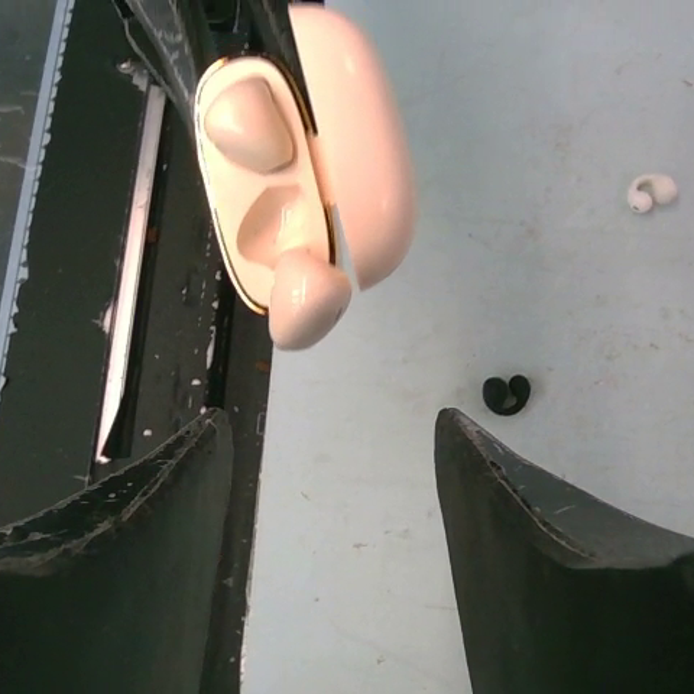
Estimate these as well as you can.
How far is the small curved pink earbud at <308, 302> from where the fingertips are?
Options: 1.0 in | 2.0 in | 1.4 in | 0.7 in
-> 2.0 in
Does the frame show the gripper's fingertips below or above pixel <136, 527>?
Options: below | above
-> above
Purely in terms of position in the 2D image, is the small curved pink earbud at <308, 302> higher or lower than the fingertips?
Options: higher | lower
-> higher
